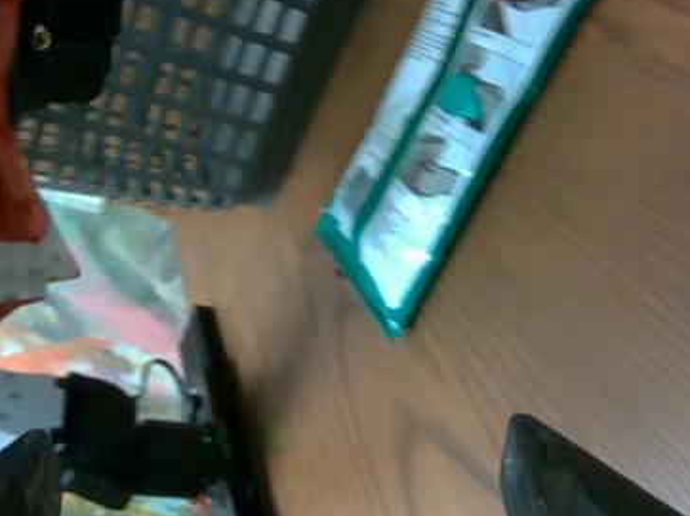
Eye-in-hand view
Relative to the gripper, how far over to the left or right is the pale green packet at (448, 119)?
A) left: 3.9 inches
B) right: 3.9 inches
B)

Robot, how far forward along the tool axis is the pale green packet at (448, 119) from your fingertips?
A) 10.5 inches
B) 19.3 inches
A)

